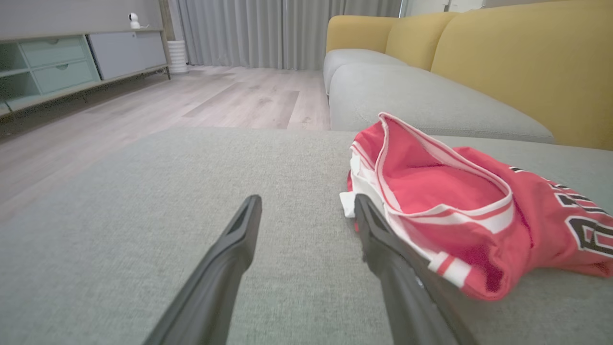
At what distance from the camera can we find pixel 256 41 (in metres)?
3.248

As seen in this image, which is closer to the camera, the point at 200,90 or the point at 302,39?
the point at 200,90

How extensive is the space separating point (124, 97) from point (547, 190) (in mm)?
2529

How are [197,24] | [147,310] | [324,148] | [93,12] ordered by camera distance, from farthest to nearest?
[197,24]
[93,12]
[324,148]
[147,310]

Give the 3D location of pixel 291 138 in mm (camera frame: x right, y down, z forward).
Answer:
(-24, -72, 385)

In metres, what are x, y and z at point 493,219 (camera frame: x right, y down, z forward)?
(0.124, 0.024, 0.152)

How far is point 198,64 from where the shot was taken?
11.324 feet

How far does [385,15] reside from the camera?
9.817 feet

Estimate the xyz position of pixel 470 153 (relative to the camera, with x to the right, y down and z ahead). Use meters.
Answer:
(0.164, -0.029, 0.231)

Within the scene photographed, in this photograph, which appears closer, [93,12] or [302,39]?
[93,12]

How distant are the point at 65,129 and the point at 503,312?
2006 millimetres

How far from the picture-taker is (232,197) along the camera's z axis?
243 mm

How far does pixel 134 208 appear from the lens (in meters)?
0.230

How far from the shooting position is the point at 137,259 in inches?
7.15

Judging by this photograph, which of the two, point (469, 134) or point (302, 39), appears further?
point (302, 39)

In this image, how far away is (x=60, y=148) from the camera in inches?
44.23

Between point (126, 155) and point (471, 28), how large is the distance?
1442 mm

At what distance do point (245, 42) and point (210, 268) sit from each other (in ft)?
12.673

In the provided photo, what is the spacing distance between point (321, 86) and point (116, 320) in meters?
2.588

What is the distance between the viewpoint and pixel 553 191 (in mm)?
172

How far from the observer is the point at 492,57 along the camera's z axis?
0.909 meters

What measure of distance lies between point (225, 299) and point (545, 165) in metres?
0.443

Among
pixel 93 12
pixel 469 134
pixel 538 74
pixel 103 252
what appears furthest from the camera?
pixel 93 12
